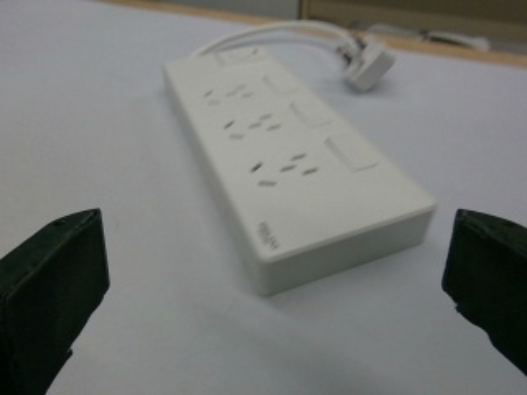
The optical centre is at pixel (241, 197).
The camera defines the axes x right, y down, z forward. What's the position of the plug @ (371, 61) relative to it in inches? -> (3.8, -4.0, 10.5)
Taking the camera as the origin, where is the power strip? Express it as x, y, z in inches along x right, y down, z forward. -> (1.4, 0.2, 6.2)
